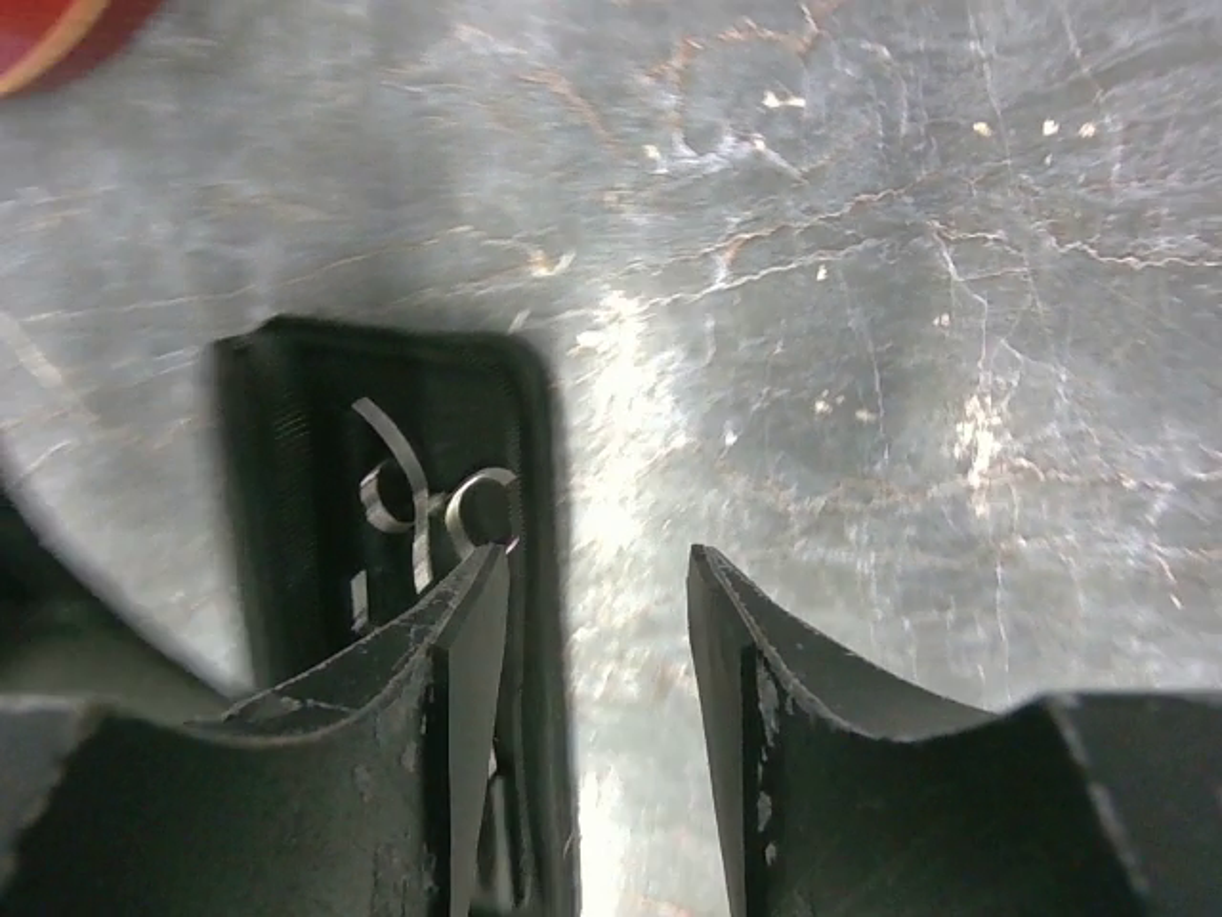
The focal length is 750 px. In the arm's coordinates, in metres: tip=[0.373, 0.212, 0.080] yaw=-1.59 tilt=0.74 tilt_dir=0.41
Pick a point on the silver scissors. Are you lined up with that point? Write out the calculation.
Silver scissors: pixel (424, 509)
Going straight down, the gripper lands at: (683, 488)
Gap right in the picture ≈ -0.080 m
Gap up in the picture ≈ -0.012 m
Picture right, in the arm's axes = (cos(yaw), sin(yaw)) = (cos(-1.59), sin(-1.59)) = (-0.019, -1.000)
Picture up, in the arm's axes = (-sin(yaw), cos(yaw)) = (1.000, -0.019)
Move = gap right * picture right + gap up * picture up = -0.080 * (-0.019, -1.000) + (-0.012) * (1.000, -0.019) = (-0.010, 0.080) m
Target = tip + move = (0.373, 0.212) + (-0.010, 0.080) = (0.363, 0.292) m
Distance to move = sqrt((-0.010)^2 + 0.080^2) = 0.081 m
Lined up (within 0.02 m)? 0.081 >= 0.02, so no
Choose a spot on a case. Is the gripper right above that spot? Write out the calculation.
Case: pixel (289, 480)
Going straight down, the gripper lands at: (683, 488)
Gap right in the picture ≈ -0.122 m
Gap up in the picture ≈ -0.003 m
Picture right, in the arm's axes = (cos(yaw), sin(yaw)) = (cos(-1.59), sin(-1.59)) = (-0.019, -1.000)
Picture up, in the arm's axes = (-sin(yaw), cos(yaw)) = (1.000, -0.019)
Move = gap right * picture right + gap up * picture up = -0.122 * (-0.019, -1.000) + (-0.003) * (1.000, -0.019) = (-0.001, 0.122) m
Target = tip + move = (0.373, 0.212) + (-0.001, 0.122) = (0.372, 0.334) m
Distance to move = sqrt((-0.001)^2 + 0.122^2) = 0.122 m
Lined up (within 0.02 m)? 0.122 >= 0.02, so no
